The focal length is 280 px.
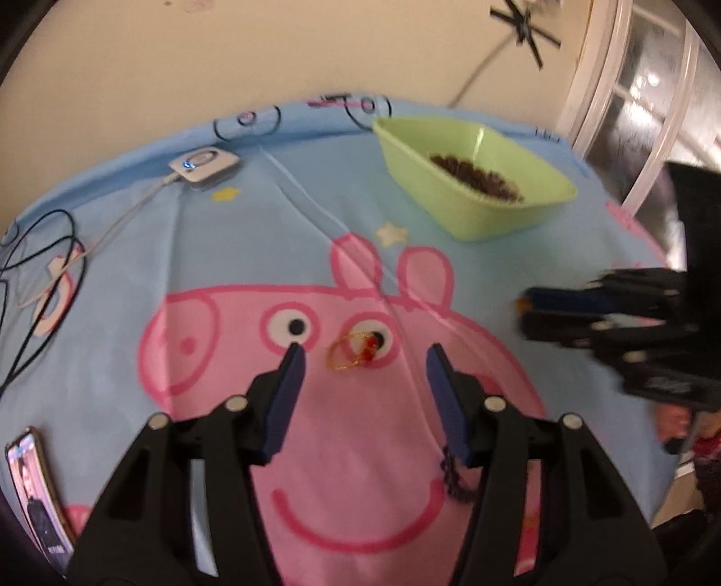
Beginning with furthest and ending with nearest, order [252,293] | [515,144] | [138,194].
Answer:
1. [515,144]
2. [138,194]
3. [252,293]

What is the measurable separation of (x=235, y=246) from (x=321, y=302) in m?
0.080

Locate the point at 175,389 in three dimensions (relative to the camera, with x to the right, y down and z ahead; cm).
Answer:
(-10.3, 5.6, 11.9)

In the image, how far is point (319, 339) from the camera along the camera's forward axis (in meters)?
0.150

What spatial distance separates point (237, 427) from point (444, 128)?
34.0 centimetres

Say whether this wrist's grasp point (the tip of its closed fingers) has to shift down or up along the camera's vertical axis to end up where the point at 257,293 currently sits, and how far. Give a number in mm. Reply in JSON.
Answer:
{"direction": "up", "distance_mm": 31}

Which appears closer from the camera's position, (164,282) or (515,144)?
(164,282)

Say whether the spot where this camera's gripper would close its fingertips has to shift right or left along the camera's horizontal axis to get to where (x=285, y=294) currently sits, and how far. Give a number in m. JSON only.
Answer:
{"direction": "left", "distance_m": 0.047}

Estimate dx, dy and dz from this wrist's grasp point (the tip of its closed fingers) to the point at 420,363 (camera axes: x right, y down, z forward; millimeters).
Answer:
(32, 8, 17)

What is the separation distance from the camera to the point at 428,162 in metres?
0.184

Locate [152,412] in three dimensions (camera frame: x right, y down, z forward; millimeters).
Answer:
(-115, 68, 108)

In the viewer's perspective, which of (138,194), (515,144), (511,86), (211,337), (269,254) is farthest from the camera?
(511,86)

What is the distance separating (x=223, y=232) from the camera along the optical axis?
7.63 inches

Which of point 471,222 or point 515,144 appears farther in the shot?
point 515,144

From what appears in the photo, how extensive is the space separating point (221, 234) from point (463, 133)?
294 millimetres

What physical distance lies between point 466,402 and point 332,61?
1.257 feet

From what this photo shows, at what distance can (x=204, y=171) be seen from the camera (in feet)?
0.762

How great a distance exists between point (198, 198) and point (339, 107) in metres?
0.203

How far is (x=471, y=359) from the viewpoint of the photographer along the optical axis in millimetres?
151

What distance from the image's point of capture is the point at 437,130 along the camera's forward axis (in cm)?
28.0

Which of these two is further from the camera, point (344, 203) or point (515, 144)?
point (515, 144)

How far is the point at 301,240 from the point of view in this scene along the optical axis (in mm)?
195

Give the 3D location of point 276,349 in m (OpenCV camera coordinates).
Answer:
(-0.047, 0.034, 0.143)

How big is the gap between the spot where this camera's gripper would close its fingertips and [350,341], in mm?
23

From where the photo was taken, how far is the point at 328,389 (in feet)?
0.438

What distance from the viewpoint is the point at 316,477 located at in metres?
0.105

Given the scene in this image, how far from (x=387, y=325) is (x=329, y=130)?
26.8cm
